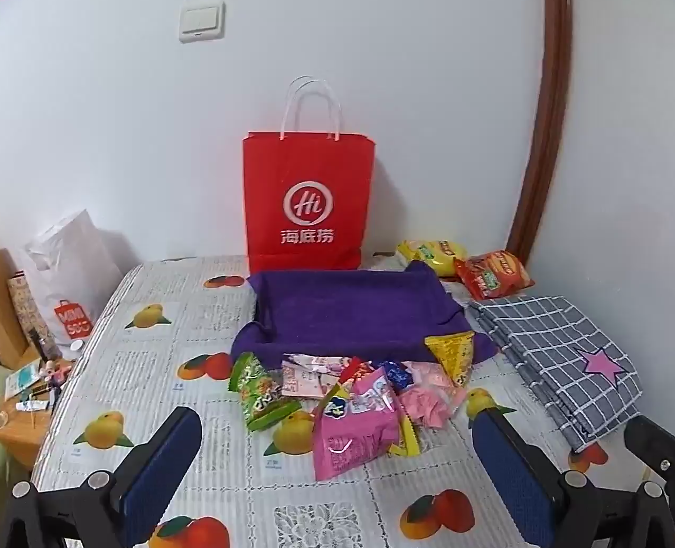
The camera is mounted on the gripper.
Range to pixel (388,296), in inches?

23.3 in

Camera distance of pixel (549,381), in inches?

15.0 in

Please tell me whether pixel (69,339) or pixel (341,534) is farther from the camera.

pixel (69,339)

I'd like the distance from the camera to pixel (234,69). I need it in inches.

20.5 in

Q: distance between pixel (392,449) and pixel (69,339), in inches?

28.7 in

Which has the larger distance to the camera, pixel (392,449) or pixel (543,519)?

pixel (392,449)

